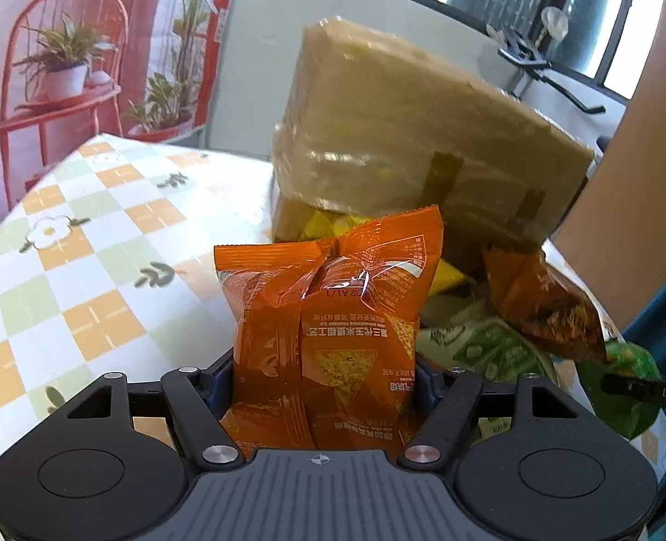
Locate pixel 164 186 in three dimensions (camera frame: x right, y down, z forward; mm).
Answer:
(-203, -102, 369)

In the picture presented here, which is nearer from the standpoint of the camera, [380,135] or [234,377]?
[234,377]

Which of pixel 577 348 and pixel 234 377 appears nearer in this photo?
pixel 234 377

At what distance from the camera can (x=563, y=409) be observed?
0.07 meters

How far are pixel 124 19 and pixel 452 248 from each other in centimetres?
105.2

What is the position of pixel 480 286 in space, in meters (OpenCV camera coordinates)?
(0.154, 0.017, 0.335)

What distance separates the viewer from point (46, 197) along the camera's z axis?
289mm

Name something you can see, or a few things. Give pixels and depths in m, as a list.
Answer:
- table (97, 247): 0.266 m
- orange snack bag (322, 329): 0.108 m
- cardboard box (410, 145): 0.237 m

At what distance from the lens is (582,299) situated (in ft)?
0.71

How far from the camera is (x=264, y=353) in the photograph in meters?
0.11

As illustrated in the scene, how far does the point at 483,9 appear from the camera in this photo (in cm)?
131.9

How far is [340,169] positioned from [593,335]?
241 mm

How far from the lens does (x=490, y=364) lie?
0.595ft

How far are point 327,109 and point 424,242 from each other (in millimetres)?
141

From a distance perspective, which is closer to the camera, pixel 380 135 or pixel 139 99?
pixel 380 135

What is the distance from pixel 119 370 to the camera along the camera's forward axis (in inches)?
7.64

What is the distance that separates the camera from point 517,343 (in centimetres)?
19.2

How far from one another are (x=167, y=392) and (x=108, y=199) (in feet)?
1.10
